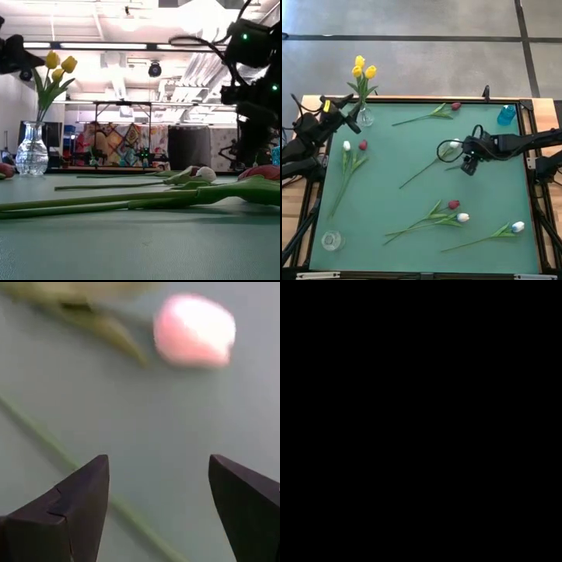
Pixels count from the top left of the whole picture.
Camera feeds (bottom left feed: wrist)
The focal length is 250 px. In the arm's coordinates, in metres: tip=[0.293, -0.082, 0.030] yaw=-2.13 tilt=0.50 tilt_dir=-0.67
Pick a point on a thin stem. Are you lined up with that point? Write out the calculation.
Thin stem: pixel (43, 441)
Spot straight below the gripper: (155, 462)
Offset right in the picture ≈ -0.064 m
Offset up in the picture ≈ 0.012 m
Picture right, in the arm's axes = (cos(yaw), sin(yaw)) = (cos(-2.13), sin(-2.13)) = (-0.531, -0.848)
Picture up, in the arm's axes = (-sin(yaw), cos(yaw)) = (0.848, -0.531)
Move = offset right · picture right + offset up · picture up = -0.064 · (-0.531, -0.848) + 0.012 · (0.848, -0.531) = (0.044, 0.048) m
Target = tip + move = (0.293, -0.082) + (0.044, 0.048) = (0.337, -0.034) m
Length of the move = √(0.044² + 0.048²) = 0.065 m
Lined up (within 0.02 m)? 0.065 ≥ 0.02, so no
